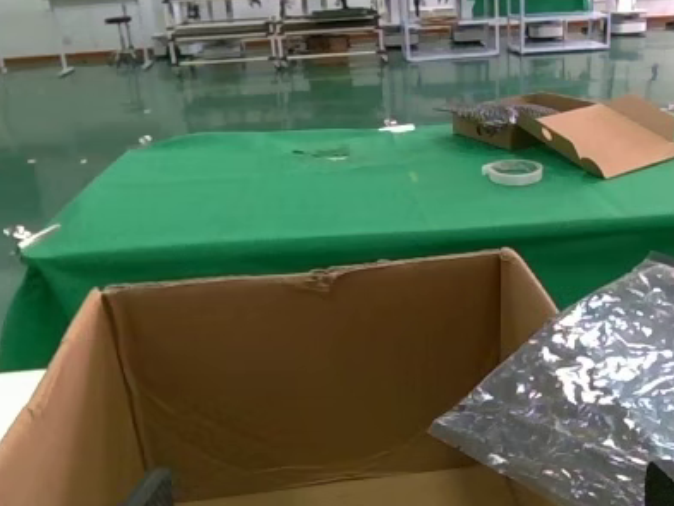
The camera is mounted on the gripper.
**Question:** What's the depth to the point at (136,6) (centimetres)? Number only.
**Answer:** 667.2

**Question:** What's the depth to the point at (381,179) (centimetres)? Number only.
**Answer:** 109.0

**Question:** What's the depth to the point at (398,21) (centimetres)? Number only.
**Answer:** 640.6

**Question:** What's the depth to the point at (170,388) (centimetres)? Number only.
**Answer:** 41.8

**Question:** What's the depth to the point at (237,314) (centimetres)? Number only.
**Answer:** 40.1

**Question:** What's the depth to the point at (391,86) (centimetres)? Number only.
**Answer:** 522.0

